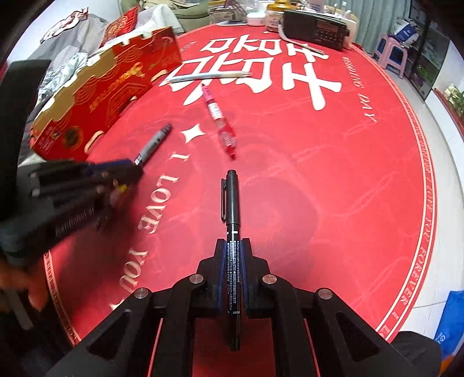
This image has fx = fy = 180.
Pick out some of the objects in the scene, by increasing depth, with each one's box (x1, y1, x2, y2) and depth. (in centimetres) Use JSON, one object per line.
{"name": "red pen", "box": [202, 84, 236, 160], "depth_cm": 16.5}
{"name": "white pen", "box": [162, 71, 252, 84], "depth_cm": 21.4}

